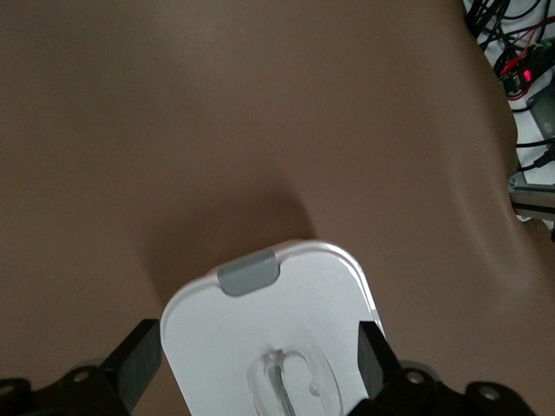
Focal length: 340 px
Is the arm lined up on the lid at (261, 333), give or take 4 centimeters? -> No.
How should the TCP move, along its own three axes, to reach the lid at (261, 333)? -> Left: 1.0 centimeters, down: 8.6 centimeters, forward: 19.2 centimeters.
